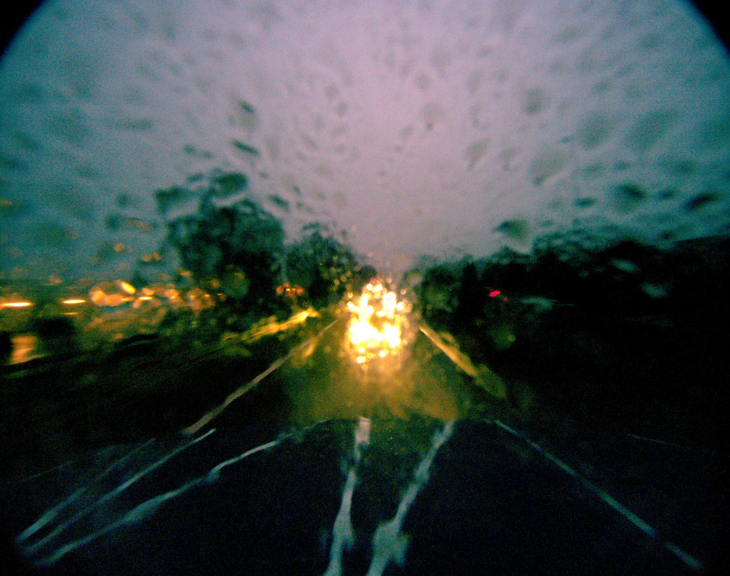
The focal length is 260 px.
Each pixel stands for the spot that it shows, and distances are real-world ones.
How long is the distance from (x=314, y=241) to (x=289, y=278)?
4411mm

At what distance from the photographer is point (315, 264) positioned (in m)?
21.4

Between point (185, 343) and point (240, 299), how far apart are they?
12.3 m

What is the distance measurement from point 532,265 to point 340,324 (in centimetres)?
7578

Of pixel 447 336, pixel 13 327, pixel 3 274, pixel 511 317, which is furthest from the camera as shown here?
pixel 3 274

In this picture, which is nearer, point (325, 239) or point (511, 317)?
point (511, 317)

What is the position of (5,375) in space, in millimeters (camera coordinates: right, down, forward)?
(-13657, 3217, 9702)

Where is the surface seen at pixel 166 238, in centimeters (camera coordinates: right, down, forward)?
(-790, -208, 1011)

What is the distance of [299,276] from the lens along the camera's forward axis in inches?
874

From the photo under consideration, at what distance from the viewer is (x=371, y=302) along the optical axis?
13.6 meters

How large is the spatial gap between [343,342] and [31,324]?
41.8 metres

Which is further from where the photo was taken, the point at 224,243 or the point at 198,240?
the point at 224,243

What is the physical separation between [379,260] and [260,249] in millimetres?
31838

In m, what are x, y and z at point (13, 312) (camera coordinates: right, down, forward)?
(-37.38, 2.35, 27.15)

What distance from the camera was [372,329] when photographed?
1352cm

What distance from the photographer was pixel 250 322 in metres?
25.8

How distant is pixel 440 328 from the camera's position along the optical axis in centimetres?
935

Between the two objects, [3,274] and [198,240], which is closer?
[198,240]

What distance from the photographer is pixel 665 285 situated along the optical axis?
38.0 ft

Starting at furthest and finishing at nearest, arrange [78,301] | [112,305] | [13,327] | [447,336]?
[112,305], [78,301], [13,327], [447,336]

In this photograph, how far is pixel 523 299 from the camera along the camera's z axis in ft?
84.1

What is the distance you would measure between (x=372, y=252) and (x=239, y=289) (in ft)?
113

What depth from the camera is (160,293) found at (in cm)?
4483
